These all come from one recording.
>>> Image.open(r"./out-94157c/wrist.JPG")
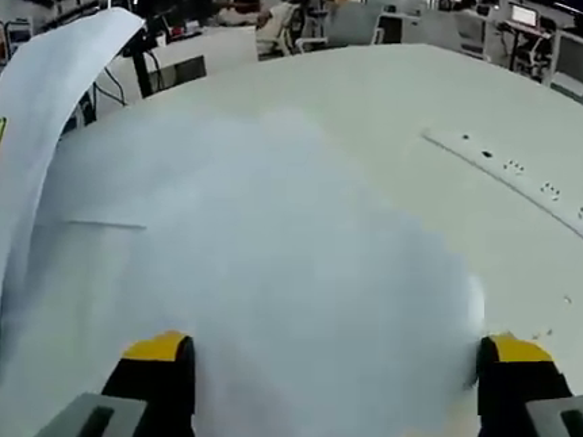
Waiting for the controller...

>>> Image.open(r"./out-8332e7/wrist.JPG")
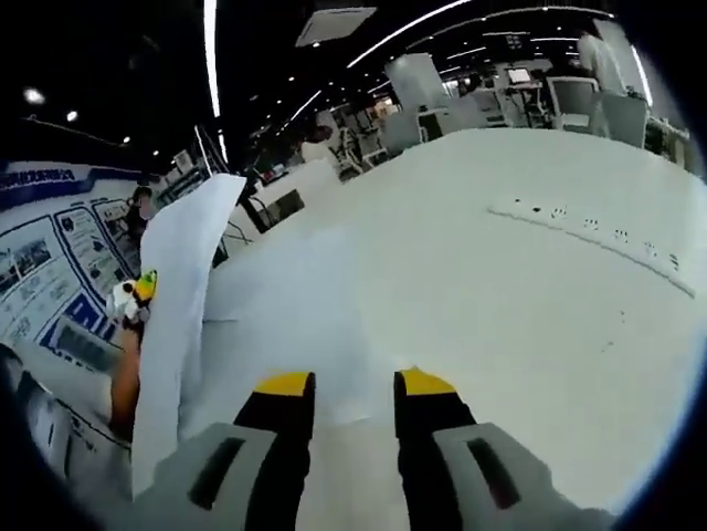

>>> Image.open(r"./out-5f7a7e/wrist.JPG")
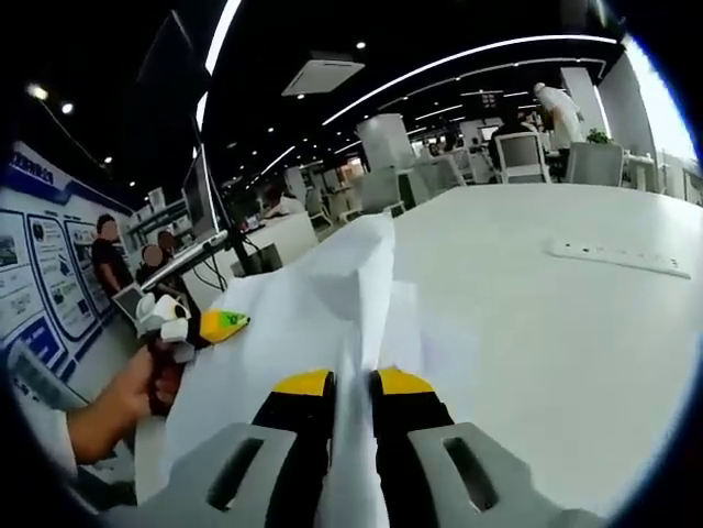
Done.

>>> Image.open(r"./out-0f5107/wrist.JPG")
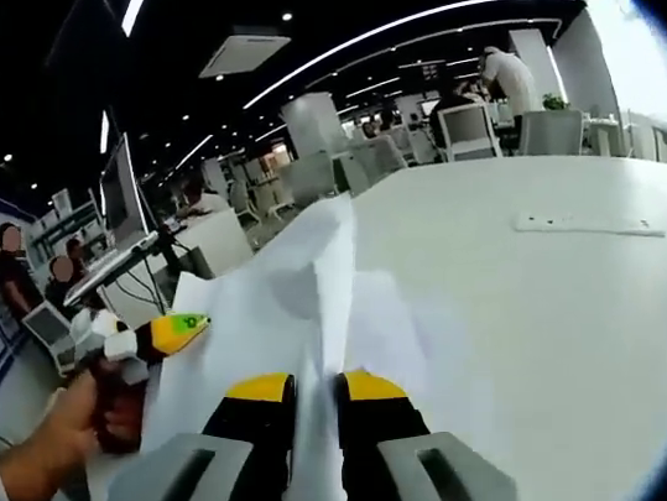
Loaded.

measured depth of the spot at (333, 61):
436 centimeters
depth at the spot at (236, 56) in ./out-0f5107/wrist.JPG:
239 centimeters
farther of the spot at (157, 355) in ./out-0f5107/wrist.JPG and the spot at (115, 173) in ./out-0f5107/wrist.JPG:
the spot at (115, 173) in ./out-0f5107/wrist.JPG
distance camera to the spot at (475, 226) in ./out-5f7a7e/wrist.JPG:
42 centimeters
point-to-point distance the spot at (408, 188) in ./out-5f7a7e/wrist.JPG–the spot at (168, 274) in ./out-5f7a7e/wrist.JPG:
351 centimeters
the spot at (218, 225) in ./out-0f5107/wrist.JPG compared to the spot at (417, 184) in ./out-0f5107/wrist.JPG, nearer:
the spot at (417, 184) in ./out-0f5107/wrist.JPG
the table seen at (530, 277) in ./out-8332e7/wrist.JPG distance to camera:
15 centimeters
